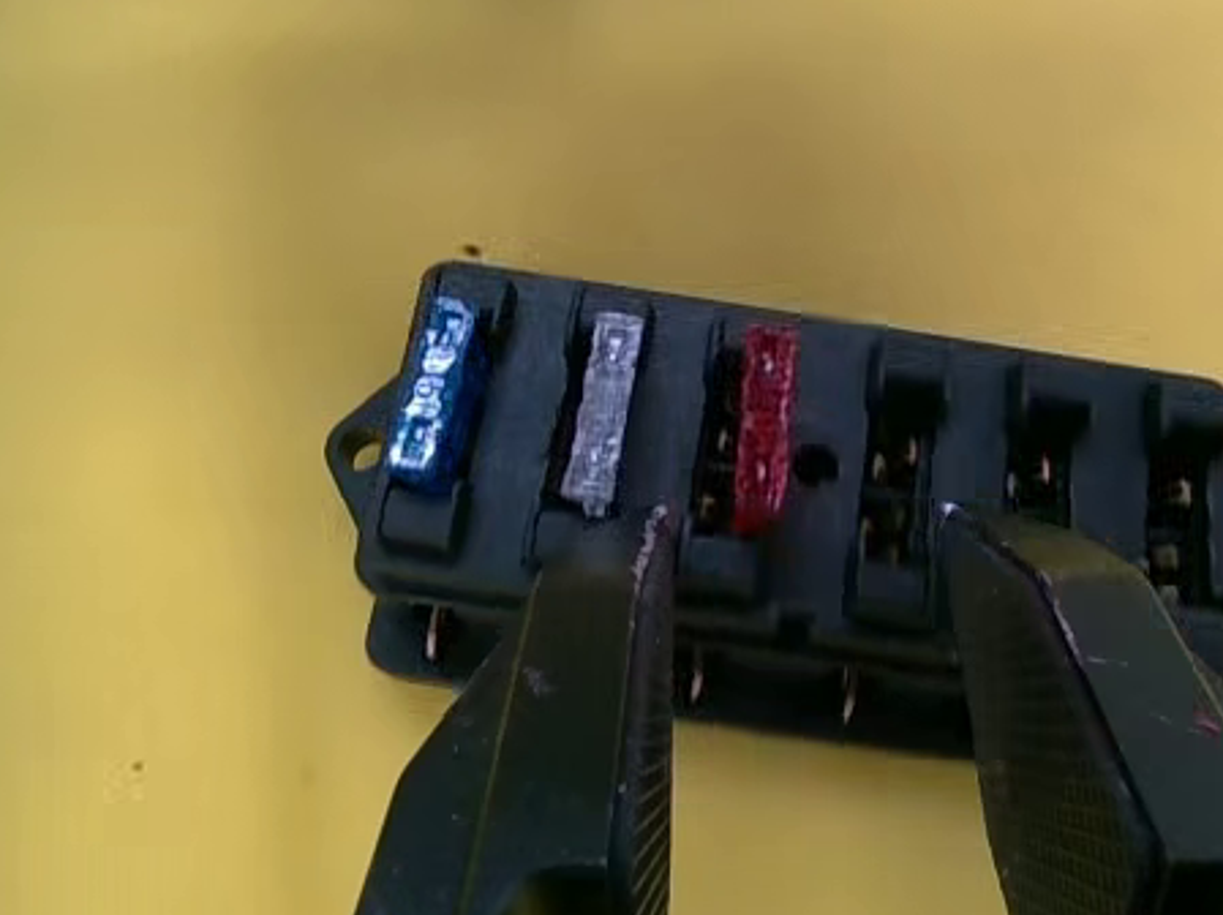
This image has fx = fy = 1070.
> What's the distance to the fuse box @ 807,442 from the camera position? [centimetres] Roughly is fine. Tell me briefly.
12cm.
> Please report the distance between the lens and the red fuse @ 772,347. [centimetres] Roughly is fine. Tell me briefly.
12cm from the camera.
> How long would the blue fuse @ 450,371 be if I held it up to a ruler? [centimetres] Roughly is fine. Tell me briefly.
About 2cm.
